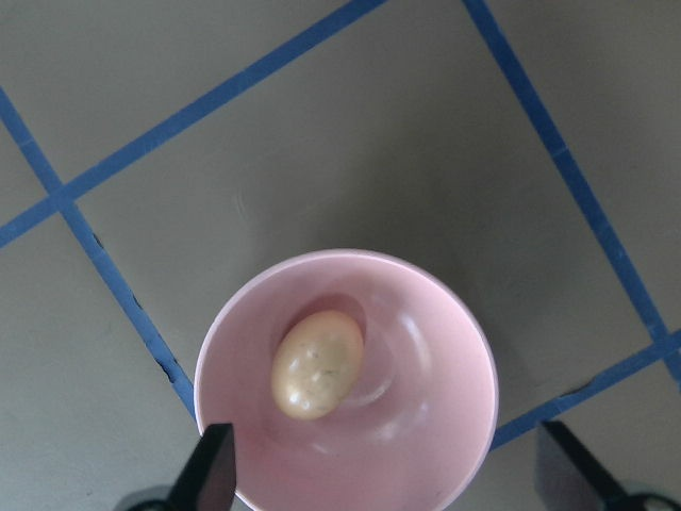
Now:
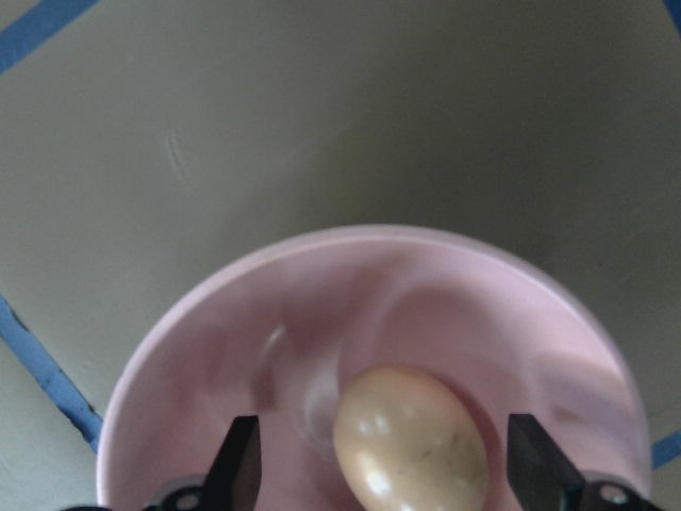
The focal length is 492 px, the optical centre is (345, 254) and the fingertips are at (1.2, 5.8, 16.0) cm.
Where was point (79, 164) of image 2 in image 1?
[183, 209]
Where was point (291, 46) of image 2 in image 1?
[310, 146]
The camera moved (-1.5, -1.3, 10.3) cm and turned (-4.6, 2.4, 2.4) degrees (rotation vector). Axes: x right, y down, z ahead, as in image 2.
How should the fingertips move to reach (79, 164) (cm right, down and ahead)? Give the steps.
Same point in image 1: (183, 209)
Lens distortion: small
Corrected for the turn = (183, 209) rotated by (4.6, -2.4, -2.4) degrees = (155, 175)
Shift in x = 155 - 79 = 76 px
Pixels from centre = 155 - 345 = -190 px
Depth = (focal length · move right - pixels from centre · move ahead) / shift = (492 · (-1.5) - (-190) · 10.3) / 76 = (-738 - (-1957)) / 76 = 1219 / 76 = 16.0 cm
Right of the camera = (x - centre x) · depth / focal length = (79 - 345) · 16.0 / 492 = -8.7 cm
Down from the camera = (y - centre y) · depth / focal length = (164 - 254) · 16.0 / 492 = -2.9 cm
From the fingertips = (right, down, depth) - fingertips = (-8.7, -2.9, 16.0) - (1.2, 5.8, 16.0) = (-9.9, -8.7, 0.0) cm
Between the fingers? no
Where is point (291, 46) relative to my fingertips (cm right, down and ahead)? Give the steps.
Same point in image 1: (310, 146)
Lens distortion: small
Corrected for the turn = (310, 146) rotated by (4.6, -2.4, -2.4) degrees = (283, 105)
Shift in y = 105 - 46 = 59 px
Pixels from centre = 105 - 254 = -149 px
Depth = (focal length · move down - pixels from centre · move ahead) / shift = (492 · (-1.3) - (-149) · 10.3) / 59 = (-639.6 - (-1534.7)) / 59 = 895.1 / 59 = 15.2 cm
Right of the camera = (x - centre x) · depth / focal length = (291 - 345) · 15.2 / 492 = -1.7 cm
Down from the camera = (y - centre y) · depth / focal length = (46 - 254) · 15.2 / 492 = -6.4 cm
From the fingertips = (right, down, depth) - fingertips = (-1.7, -6.4, 15.2) - (1.2, 5.8, 16.0) = (-2.9, -12.2, -0.8) cm
Between the fingers? no
